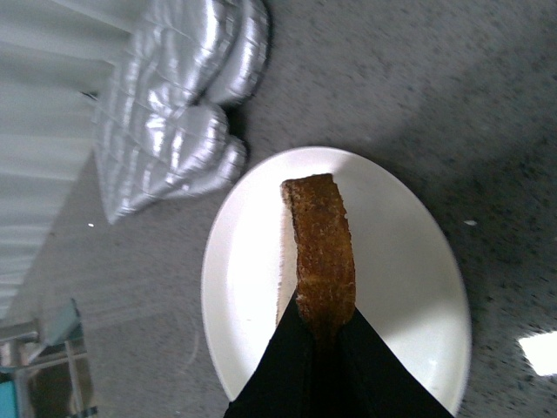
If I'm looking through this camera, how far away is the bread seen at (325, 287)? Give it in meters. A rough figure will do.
0.08m

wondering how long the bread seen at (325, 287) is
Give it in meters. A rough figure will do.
0.04m

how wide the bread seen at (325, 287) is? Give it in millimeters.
13mm

